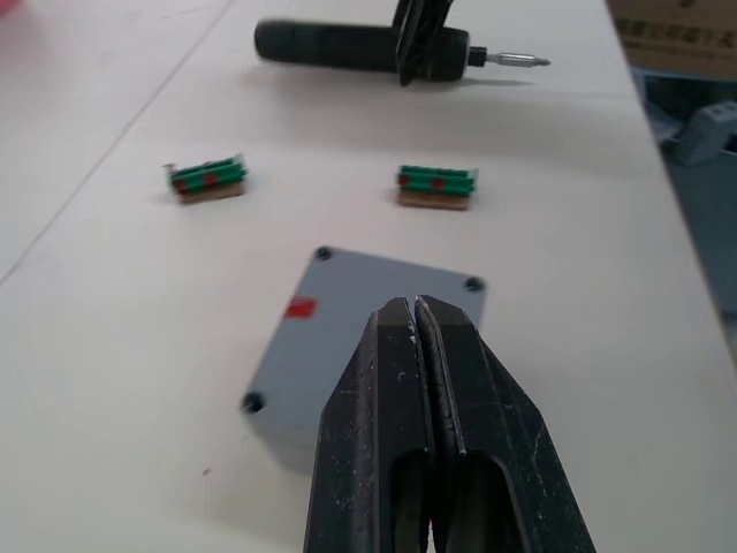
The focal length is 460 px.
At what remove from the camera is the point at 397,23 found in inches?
13.66

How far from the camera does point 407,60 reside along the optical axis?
1.103 feet

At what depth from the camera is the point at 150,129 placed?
350mm

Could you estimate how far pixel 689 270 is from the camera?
250 mm

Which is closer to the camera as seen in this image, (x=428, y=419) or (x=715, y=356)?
(x=428, y=419)

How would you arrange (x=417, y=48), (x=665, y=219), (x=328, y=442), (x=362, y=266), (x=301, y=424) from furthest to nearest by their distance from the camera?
(x=417, y=48), (x=665, y=219), (x=362, y=266), (x=301, y=424), (x=328, y=442)

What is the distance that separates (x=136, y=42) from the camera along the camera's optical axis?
1.470ft

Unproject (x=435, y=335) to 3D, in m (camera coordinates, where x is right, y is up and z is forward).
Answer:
(0.011, -0.010, 0.075)

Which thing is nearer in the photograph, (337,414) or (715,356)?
(337,414)

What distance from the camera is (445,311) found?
0.08 meters

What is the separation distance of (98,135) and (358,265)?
0.938 feet

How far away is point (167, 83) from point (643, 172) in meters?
0.39

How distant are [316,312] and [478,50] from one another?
0.29 meters

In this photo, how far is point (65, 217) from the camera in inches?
11.64

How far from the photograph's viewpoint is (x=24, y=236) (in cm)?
28.7

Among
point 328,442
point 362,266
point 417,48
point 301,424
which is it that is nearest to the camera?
point 328,442

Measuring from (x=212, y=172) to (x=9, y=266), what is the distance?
135mm

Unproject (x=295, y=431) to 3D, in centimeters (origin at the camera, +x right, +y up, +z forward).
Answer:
(-2.4, -5.0, 14.6)

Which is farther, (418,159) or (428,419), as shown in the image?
(418,159)

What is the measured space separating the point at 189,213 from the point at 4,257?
116 millimetres

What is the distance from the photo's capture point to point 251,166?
31.5 cm

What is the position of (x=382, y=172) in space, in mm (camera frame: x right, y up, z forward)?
(10, 70, 307)
